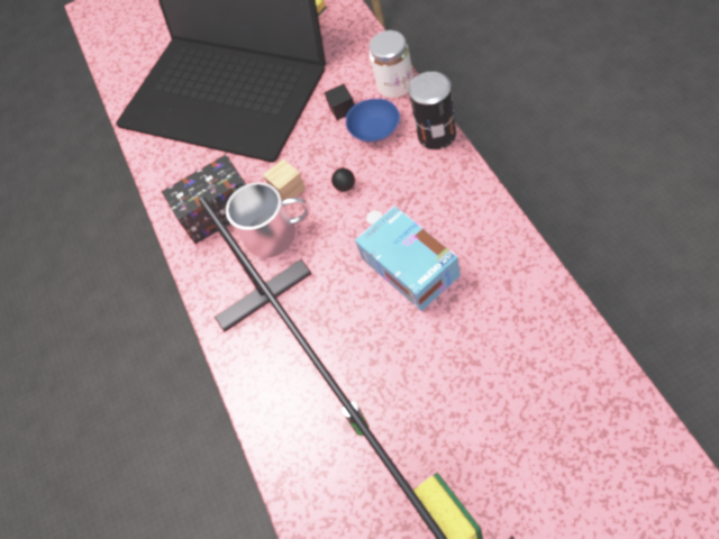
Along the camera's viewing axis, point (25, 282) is 235 cm out.
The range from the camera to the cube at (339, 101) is 129 cm.
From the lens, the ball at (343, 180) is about 121 cm away.
